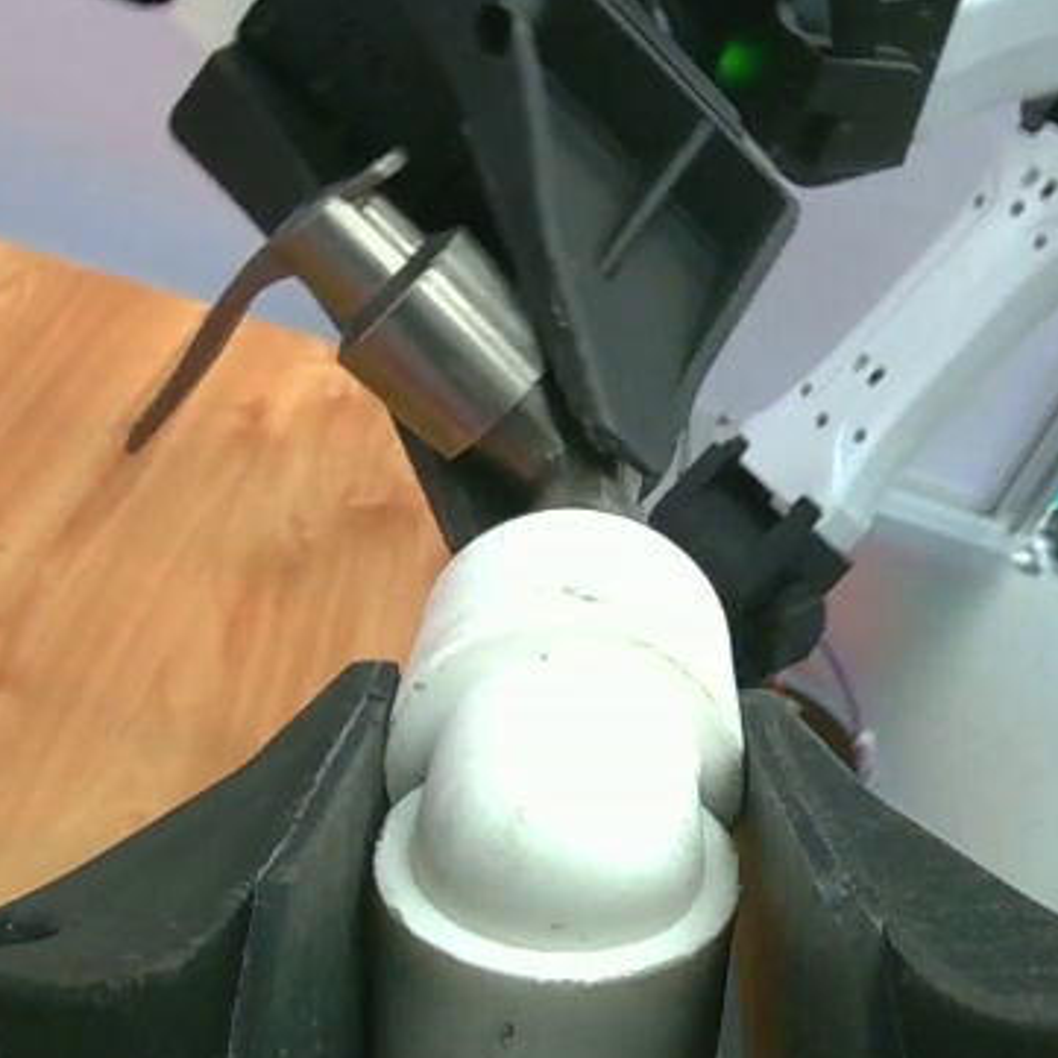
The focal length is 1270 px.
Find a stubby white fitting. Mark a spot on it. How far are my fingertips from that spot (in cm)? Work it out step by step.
Where the fingertips would meet: at (567, 704), depth ≈ 14.9 cm
Stubby white fitting: at (555, 871), depth ≈ 10.2 cm
Forward = object depth - fingertip depth = 10.2 - 14.9 = -4.7 cm
Right of the fingertips ≈ -0.1 cm
Down from the fingertips ≈ 0.8 cm
Total distance = √(forward² + right² + down²) = √((-4.7)² + (-0.1)² + 0.8²) = 4.8 cm
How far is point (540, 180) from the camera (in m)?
0.20
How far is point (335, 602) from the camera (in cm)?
63.8
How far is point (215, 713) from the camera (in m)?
0.56
